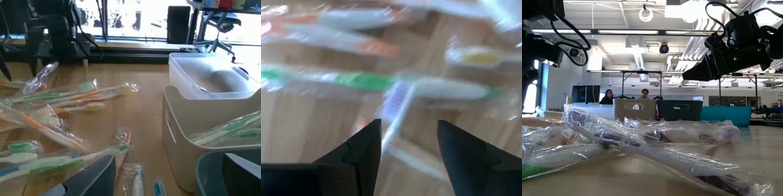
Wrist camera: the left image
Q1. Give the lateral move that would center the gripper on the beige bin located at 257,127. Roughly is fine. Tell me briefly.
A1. Close to 133mm right.

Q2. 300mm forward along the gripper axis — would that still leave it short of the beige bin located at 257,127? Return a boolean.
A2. False

